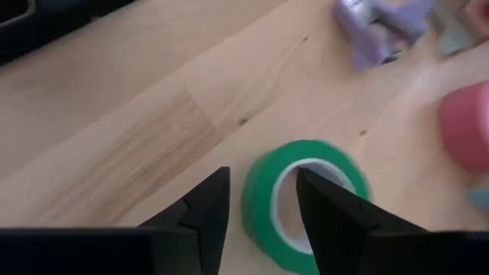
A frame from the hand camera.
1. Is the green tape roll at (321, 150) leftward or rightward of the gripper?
right
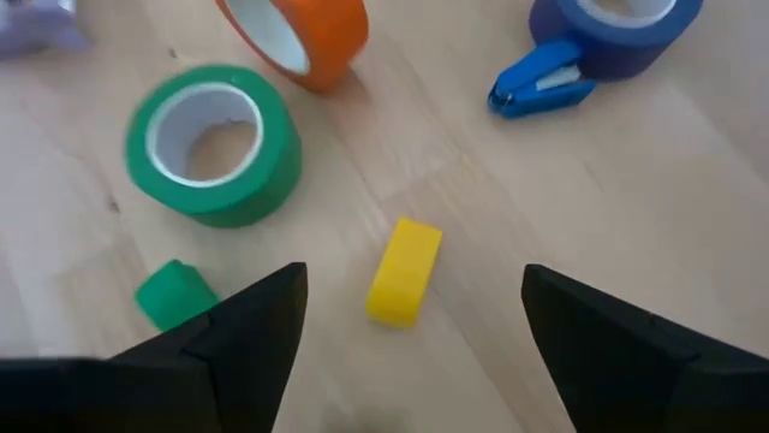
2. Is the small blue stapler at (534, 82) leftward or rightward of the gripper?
right
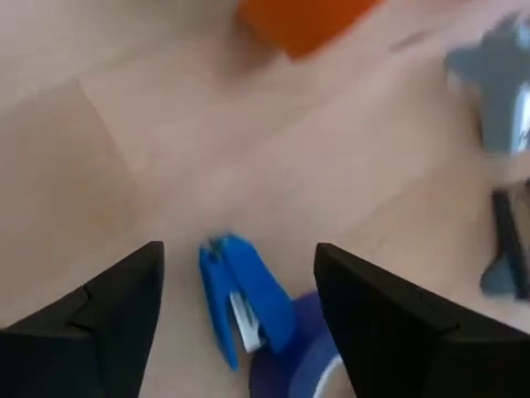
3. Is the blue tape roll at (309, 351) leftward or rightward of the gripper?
right
